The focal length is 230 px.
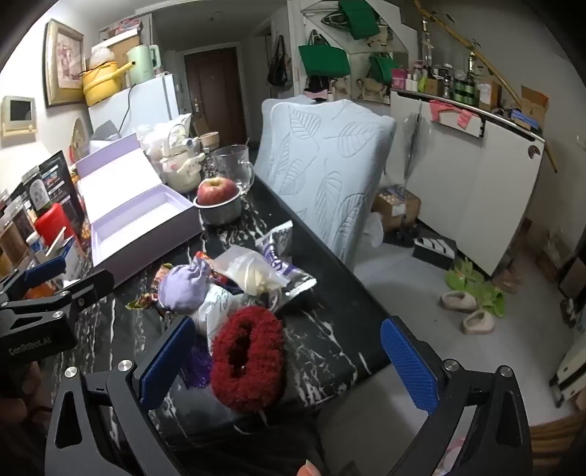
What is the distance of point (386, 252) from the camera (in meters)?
1.407

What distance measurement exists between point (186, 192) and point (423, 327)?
1.187 metres

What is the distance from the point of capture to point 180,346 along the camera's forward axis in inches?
3.50

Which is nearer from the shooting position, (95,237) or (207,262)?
(207,262)

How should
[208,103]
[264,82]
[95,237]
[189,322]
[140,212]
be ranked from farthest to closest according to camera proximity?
[208,103] > [264,82] > [140,212] > [95,237] > [189,322]

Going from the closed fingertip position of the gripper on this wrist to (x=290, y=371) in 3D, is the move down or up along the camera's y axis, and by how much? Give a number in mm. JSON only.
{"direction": "down", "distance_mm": 91}

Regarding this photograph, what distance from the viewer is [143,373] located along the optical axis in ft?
0.198

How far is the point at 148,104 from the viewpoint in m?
0.831

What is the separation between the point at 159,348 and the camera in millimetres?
75

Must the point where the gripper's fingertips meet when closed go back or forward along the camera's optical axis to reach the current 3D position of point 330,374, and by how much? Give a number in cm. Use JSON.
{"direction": "forward", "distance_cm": 7.5}

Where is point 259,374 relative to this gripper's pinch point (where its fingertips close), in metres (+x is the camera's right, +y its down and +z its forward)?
(-0.026, 0.070, 0.041)

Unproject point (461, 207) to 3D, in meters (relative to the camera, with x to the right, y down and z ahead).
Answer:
(1.105, -0.272, 1.115)

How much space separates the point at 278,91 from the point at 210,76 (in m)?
1.783

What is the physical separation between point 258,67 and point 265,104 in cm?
258.8

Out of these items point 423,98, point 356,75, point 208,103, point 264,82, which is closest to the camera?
point 423,98

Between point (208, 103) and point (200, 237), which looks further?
point (208, 103)

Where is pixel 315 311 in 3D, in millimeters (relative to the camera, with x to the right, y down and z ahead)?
(33, 76, 268)

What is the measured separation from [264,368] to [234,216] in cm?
30.4

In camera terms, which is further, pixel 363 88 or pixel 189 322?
pixel 363 88

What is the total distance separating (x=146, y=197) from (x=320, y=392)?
563 millimetres

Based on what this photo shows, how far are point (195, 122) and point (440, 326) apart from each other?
1823 millimetres

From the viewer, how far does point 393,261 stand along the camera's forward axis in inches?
52.54

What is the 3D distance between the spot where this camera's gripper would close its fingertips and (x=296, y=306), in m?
0.151

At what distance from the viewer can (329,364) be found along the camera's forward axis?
214mm

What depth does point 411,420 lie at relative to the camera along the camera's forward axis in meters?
0.616

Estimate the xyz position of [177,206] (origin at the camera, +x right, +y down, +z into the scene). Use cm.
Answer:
(-26.0, -10.0, 47.6)

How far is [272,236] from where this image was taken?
1.018ft
